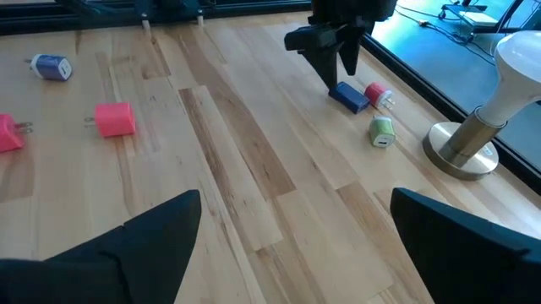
if the hand moves 30 in straight ahead, does it still fall short of the blue block at (348, 97)
Return JSON.
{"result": false}
Is the robot's tool lined up with the blue block at (348, 97), allowing 2 in of error? Return JSON.
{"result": false}
